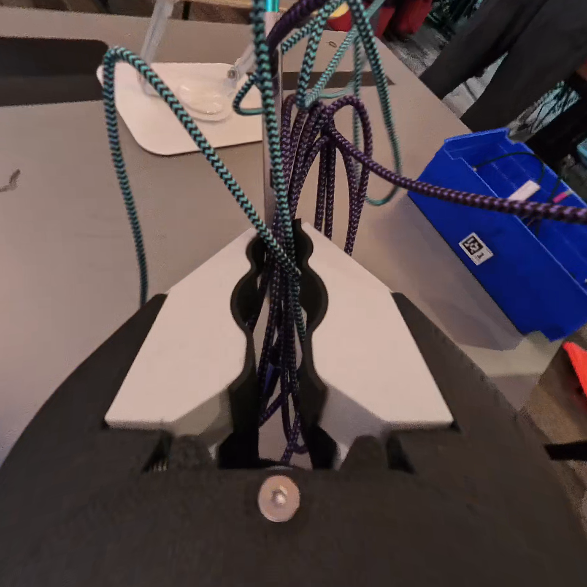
Looking at the grey table seen at (x=7, y=251) and the person seen at (x=560, y=1), the camera sits closer to the grey table.
The range offset of the spot at pixel (x=8, y=357) beyond the spot at pixel (x=392, y=416) is 0.18 m.
The grey table seen at (x=7, y=251) and the person seen at (x=560, y=1) are 1.65 m apart.
Between the spot at pixel (x=263, y=10) and the spot at pixel (x=31, y=534), the one more in the foreground is the spot at pixel (x=31, y=534).
Measured from the camera, the spot at pixel (x=332, y=512) is 0.05 m away.
The range from the camera to the spot at pixel (x=556, y=34) is 1.10 m.
